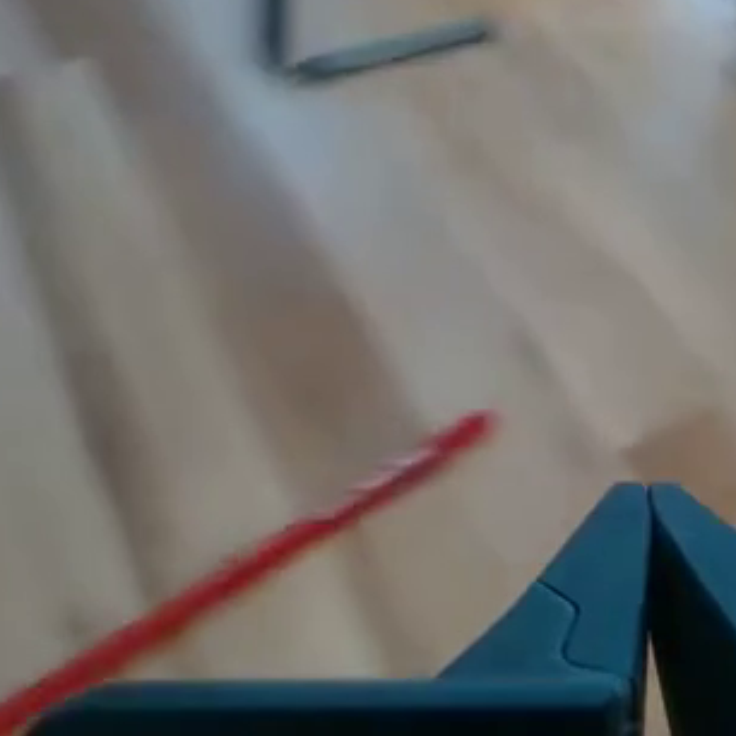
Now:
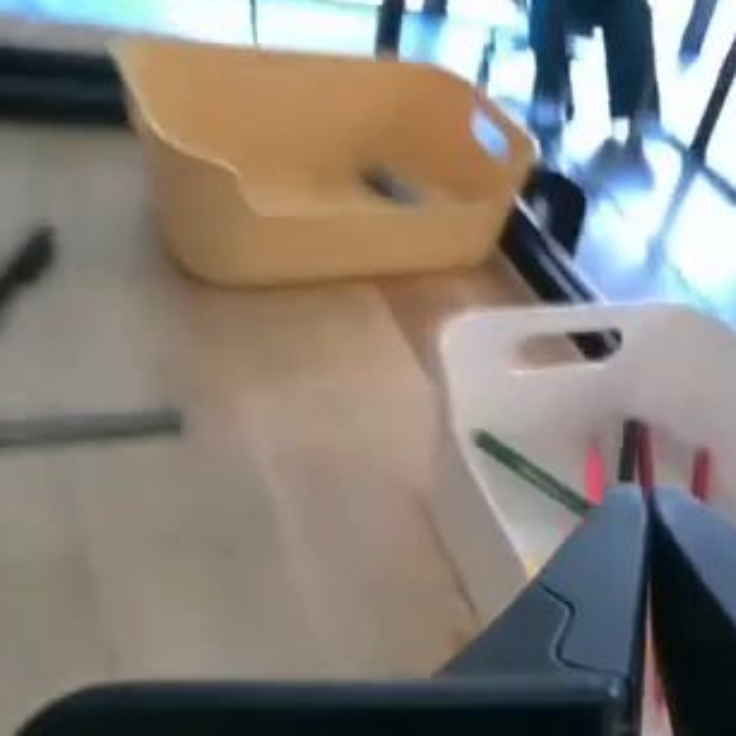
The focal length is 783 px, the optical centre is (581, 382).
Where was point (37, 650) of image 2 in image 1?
[482, 216]
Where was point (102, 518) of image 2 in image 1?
[472, 116]
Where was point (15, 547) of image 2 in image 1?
[420, 145]
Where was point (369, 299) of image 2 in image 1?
out of view
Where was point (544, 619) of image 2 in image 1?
on the gripper
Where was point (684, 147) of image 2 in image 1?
out of view
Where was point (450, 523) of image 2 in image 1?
out of view
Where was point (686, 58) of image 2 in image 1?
out of view
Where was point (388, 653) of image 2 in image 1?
out of view
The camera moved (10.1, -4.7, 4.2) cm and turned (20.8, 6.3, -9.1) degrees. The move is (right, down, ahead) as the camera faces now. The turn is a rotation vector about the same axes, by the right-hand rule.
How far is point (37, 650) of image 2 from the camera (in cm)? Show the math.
In image 1: (482, 216)
Lens distortion: too large to triangulate
Depth by eye: about 23.4 cm
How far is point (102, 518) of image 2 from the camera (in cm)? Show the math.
In image 1: (472, 116)
Lens distortion: small
Corrected for the turn = (472, 116) rotated by (-20.8, -6.3, 9.1) degrees = (411, 387)
Disparity in x = 411 - 102 = 309 px
Pixels from centre = 411 - 581 = -170 px
Depth = (focal length * move right - pixels from centre * move ahead) / disparity = (783 * 10.1 - (-170) * 4.2) / 309 = (7908.3 - (-714)) / 309 = 8622.3 / 309 = 27.9 cm
